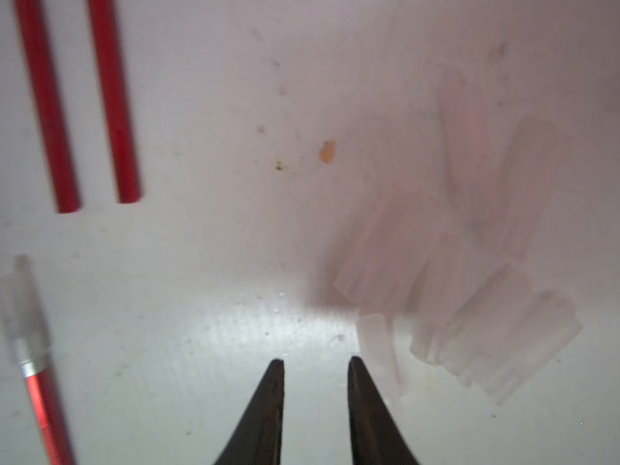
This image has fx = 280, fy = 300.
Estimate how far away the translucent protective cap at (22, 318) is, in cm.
15.0
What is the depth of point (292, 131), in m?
0.11
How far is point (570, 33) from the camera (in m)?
0.09
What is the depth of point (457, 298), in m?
0.12
